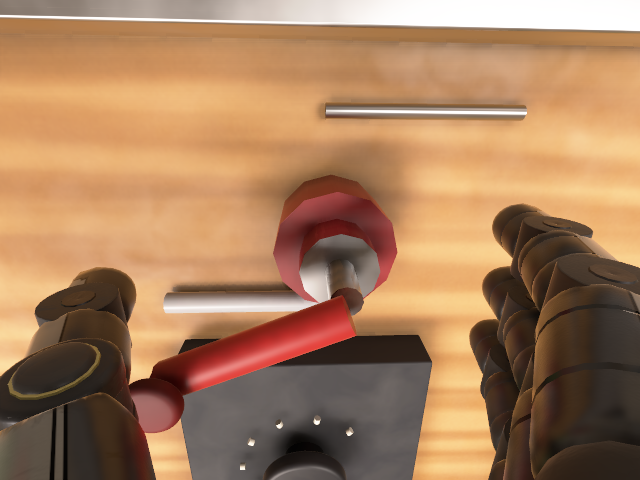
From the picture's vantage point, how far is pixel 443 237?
259mm

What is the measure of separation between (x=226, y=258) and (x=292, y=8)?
0.17 m

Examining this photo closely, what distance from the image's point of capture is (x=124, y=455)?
0.07 m

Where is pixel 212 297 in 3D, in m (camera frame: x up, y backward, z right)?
(-0.044, -0.256, -0.082)

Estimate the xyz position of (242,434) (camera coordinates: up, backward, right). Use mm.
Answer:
(-162, -280, -64)

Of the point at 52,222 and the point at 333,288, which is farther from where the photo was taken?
the point at 52,222

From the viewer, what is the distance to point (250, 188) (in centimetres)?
23.8

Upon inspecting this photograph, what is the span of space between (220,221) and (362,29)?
15.2 cm

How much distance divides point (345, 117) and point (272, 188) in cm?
6.9

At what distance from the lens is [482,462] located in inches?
14.19

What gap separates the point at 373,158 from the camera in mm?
234

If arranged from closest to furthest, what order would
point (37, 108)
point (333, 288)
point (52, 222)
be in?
point (333, 288)
point (37, 108)
point (52, 222)

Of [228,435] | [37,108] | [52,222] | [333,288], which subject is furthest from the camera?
[228,435]

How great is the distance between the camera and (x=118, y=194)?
23.6cm

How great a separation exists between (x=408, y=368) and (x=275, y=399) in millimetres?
107

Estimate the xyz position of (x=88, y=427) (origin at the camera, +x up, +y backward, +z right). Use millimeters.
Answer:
(-41, -73, -50)

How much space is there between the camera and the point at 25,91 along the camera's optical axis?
209mm

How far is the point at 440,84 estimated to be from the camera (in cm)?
21.8

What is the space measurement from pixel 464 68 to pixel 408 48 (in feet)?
0.13

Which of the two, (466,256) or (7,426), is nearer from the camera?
(7,426)

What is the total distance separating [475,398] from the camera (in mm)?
325

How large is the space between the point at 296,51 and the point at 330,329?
16.9 cm
